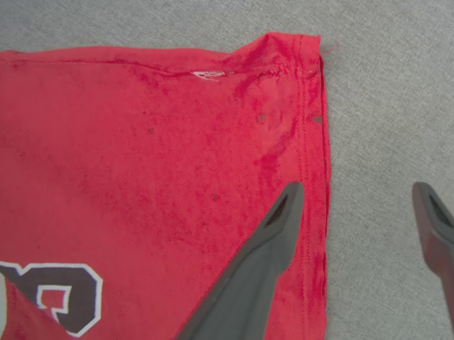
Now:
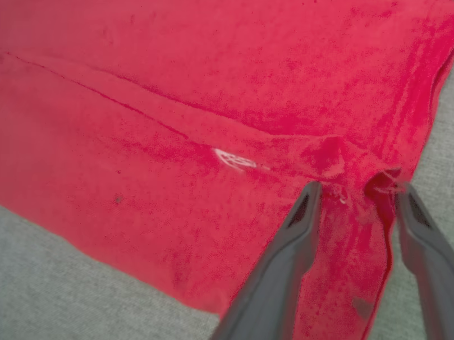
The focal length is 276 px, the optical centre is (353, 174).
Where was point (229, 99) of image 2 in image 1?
[217, 168]
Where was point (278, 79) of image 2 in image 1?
[253, 161]
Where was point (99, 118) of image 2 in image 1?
[117, 161]
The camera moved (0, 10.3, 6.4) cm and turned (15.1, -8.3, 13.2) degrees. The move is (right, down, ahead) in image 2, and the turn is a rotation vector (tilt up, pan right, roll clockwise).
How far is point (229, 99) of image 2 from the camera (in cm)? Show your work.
In image 1: (217, 168)
Lens distortion: small
Corrected for the turn = (217, 168) rotated by (-15.1, 8.3, -13.2) degrees = (269, 266)
Disparity in y = 266 - 99 = 167 px
Pixels from centre = 266 - 174 = 92 px
Depth = (focal length × move down - pixels from centre × move ahead) / disparity = (276 × 10.3 - 92 × 6.4) / 167 = (2842.8 - 588.8) / 167 = 2254 / 167 = 13.5 cm
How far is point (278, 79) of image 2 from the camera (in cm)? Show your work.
In image 1: (253, 161)
Lens distortion: small
Corrected for the turn = (253, 161) rotated by (-15.1, 8.3, -13.2) degrees = (302, 252)
Disparity in y = 252 - 79 = 173 px
Pixels from centre = 252 - 174 = 78 px
Depth = (focal length × move down - pixels from centre × move ahead) / disparity = (276 × 10.3 - 78 × 6.4) / 173 = (2842.8 - 499.2) / 173 = 2343.6 / 173 = 13.5 cm
